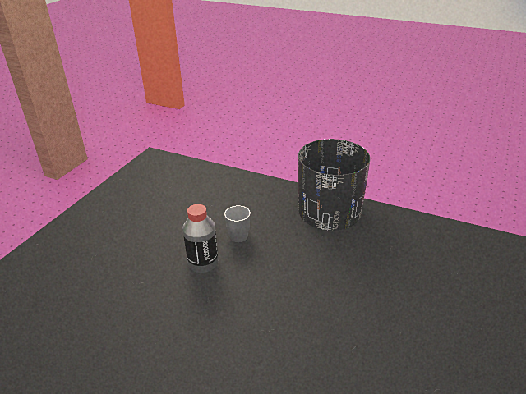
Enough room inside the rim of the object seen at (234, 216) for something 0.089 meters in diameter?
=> No.
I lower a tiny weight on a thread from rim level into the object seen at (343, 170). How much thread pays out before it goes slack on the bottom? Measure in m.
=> 0.120
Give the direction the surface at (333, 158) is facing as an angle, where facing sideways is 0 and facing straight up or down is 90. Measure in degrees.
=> 1
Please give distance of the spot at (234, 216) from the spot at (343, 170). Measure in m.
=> 0.241
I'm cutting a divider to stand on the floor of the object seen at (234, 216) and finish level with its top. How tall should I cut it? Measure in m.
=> 0.048
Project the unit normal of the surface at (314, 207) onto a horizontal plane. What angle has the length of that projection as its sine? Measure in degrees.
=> 87
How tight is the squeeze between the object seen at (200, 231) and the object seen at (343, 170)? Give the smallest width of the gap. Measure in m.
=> 0.184
